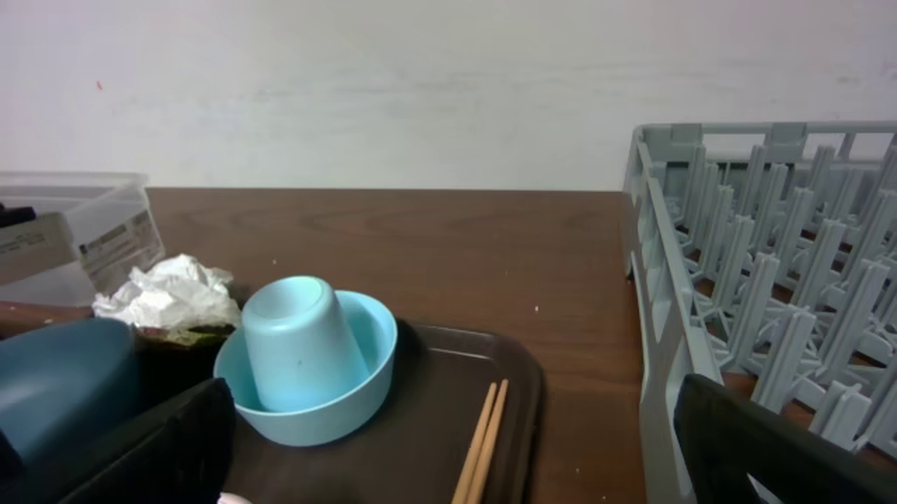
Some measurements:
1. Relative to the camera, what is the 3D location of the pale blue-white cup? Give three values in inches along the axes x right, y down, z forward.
(-3.2, 2.6, 10.4)
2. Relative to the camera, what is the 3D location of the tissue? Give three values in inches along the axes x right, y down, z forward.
(-9.2, 1.7, 15.4)
